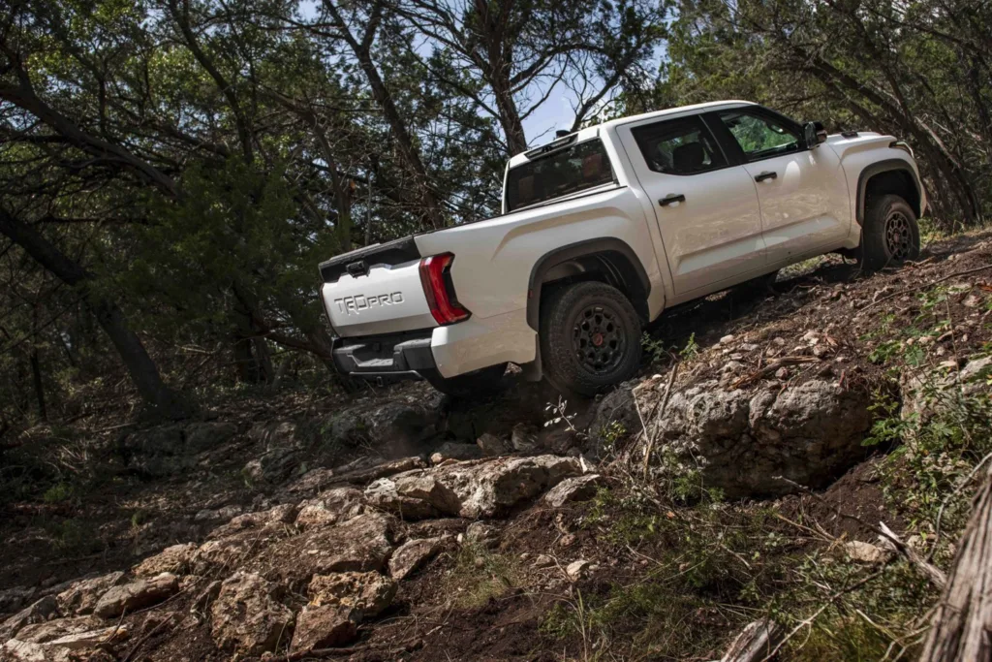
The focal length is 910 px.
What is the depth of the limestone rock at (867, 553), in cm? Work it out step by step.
Edges: (843, 546), (890, 556)
Real span ≈ 18.4 cm
Span in the image = √((890 − 843)² + (556 − 546)²) = 48 px
Distance = focal length × real span / span in the image = 910 × 18.4 / 48 = 348.8 cm
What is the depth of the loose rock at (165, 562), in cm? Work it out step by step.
Edges: (137, 564), (195, 556)
Real span ≈ 34.0 cm
Span in the image = √((195 − 137)² + (564 − 556)²) = 59 px
Distance = focal length × real span / span in the image = 910 × 34.0 / 59 = 524.4 cm
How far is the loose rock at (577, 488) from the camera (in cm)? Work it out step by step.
Edges: (543, 498), (604, 481)
Real span ≈ 32.8 cm
Span in the image = √((604 − 543)² + (498 − 481)²) = 63 px
Distance = focal length × real span / span in the image = 910 × 32.8 / 63 = 473.8 cm
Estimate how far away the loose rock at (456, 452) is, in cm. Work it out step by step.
Edges: (430, 457), (481, 450)
Real span ≈ 35.8 cm
Span in the image = √((481 − 430)² + (457 − 450)²) = 51 px
Distance = focal length × real span / span in the image = 910 × 35.8 / 51 = 638.8 cm
